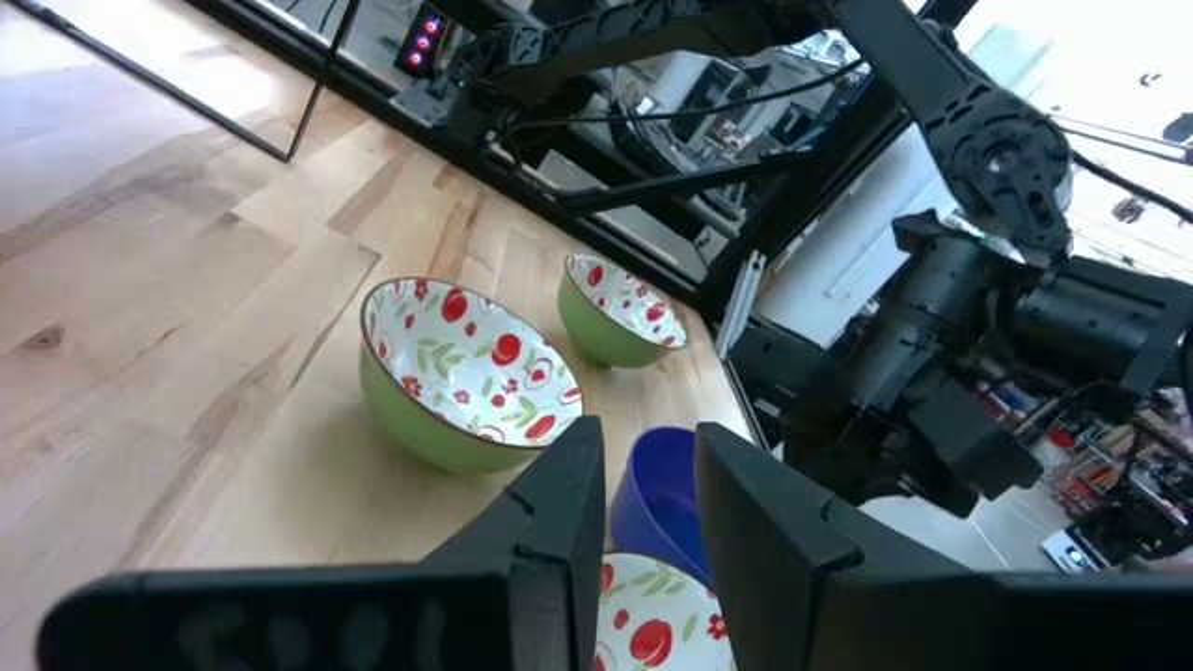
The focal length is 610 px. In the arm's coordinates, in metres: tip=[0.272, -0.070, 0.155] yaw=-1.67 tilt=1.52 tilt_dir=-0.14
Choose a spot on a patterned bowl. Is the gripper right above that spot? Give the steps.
Patterned bowl: at (660, 625)
Going straight down, the gripper lands: below the picture
Error right in the picture ≈ 0.098 m
Error up in the picture ≈ 0.092 m
Picture right, in the arm's axes = (cos(yaw), sin(yaw)) = (cos(-1.67), sin(-1.67)) = (-0.099, -0.995)
Picture up, in the arm's axes = (-sin(yaw), cos(yaw)) = (0.995, -0.099)
Move = error right * picture right + error up * picture up = 0.098 * (-0.099, -0.995) + 0.092 * (0.995, -0.099) = (0.082, -0.107) m
Goal = tip + move = (0.272, -0.070) + (0.082, -0.107) = (0.354, -0.177) m
Distance to move = sqrt(0.082^2 + (-0.107)^2) = 0.135 m
Lined up (within 0.02 m)? 0.135 >= 0.02, so no
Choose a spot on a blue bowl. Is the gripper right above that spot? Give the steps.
Blue bowl: at (664, 455)
Going straight down, the gripper lands: below the picture
Error right in the picture ≈ 0.109 m
Error up in the picture ≈ 0.217 m
Picture right, in the arm's axes = (cos(yaw), sin(yaw)) = (cos(-1.67), sin(-1.67)) = (-0.099, -0.995)
Picture up, in the arm's axes = (-sin(yaw), cos(yaw)) = (0.995, -0.099)
Move = error right * picture right + error up * picture up = 0.109 * (-0.099, -0.995) + 0.217 * (0.995, -0.099) = (0.205, -0.130) m
Goal = tip + move = (0.272, -0.070) + (0.205, -0.130) = (0.477, -0.200) m
Distance to move = sqrt(0.205^2 + (-0.130)^2) = 0.243 m
Lined up (within 0.02 m)? 0.243 >= 0.02, so no
